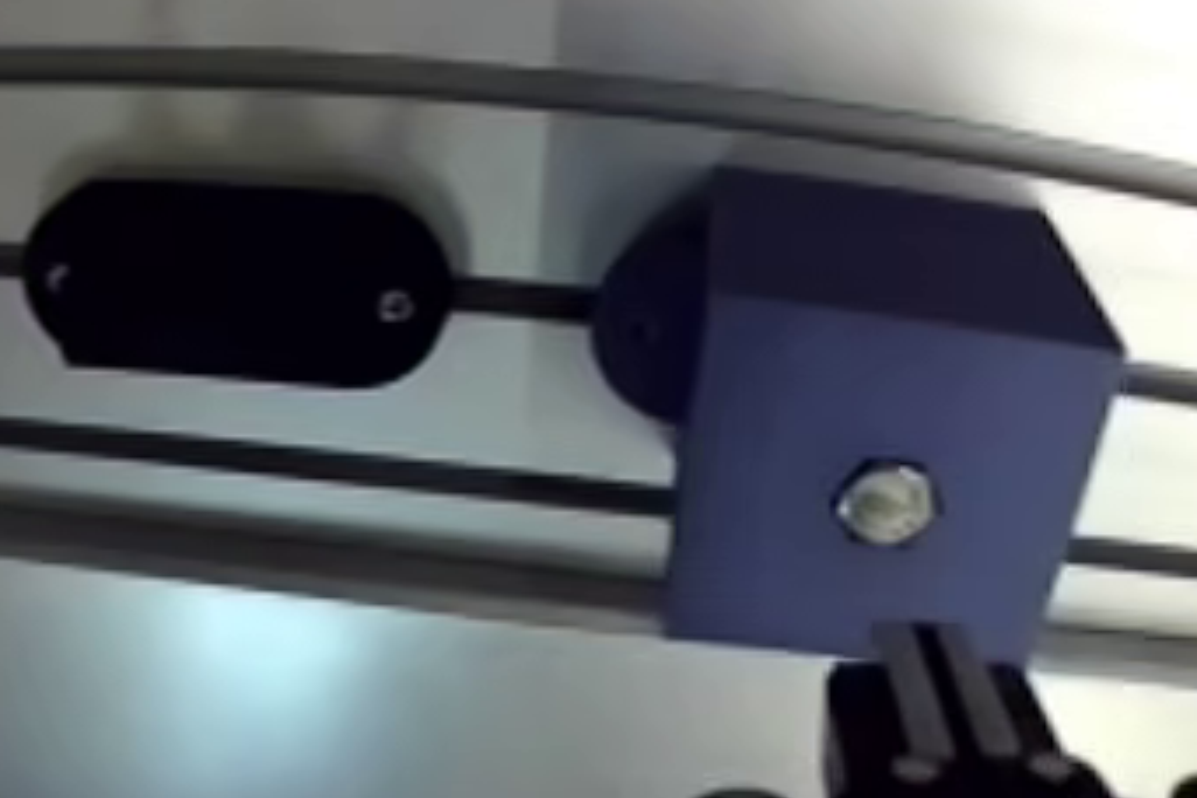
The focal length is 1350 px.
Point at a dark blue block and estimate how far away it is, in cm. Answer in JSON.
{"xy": [908, 348], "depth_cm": 22.8}
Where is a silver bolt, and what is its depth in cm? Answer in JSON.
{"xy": [890, 491], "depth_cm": 24.3}
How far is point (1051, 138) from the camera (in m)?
0.278
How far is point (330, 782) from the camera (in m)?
0.373
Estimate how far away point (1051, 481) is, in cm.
24.1
